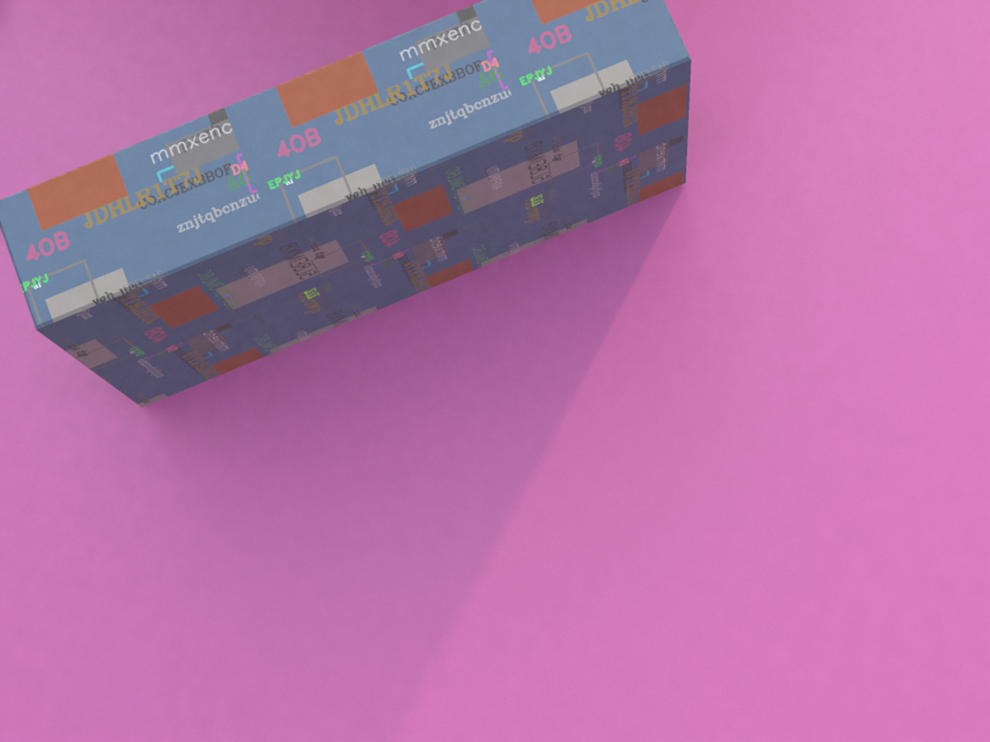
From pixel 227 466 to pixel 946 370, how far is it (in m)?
0.21

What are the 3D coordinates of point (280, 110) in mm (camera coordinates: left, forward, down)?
(55, 464, -67)

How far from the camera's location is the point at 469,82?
461 millimetres

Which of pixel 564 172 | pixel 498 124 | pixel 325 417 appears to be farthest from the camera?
pixel 325 417

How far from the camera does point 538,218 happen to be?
0.53 m

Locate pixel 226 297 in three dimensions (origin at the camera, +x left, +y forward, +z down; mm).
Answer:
(72, 489, -20)

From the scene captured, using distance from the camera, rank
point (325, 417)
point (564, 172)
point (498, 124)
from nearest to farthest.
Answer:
point (498, 124) < point (564, 172) < point (325, 417)

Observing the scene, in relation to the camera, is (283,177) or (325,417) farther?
(325,417)

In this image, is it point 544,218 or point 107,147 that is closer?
point 544,218

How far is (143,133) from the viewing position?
0.57 meters

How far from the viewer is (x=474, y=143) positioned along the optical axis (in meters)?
0.46

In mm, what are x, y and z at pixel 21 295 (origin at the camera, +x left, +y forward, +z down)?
(146, 564, -23)

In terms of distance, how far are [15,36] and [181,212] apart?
15.8cm

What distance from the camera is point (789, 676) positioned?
518mm

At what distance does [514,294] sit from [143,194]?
131mm

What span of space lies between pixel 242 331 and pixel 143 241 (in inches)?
2.64

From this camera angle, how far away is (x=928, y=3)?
0.56 metres

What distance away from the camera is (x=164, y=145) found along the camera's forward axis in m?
0.47

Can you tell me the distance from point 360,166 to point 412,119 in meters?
0.02

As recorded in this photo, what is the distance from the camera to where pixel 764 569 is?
52.5 centimetres

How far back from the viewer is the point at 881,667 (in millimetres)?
516

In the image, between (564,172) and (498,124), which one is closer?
(498,124)
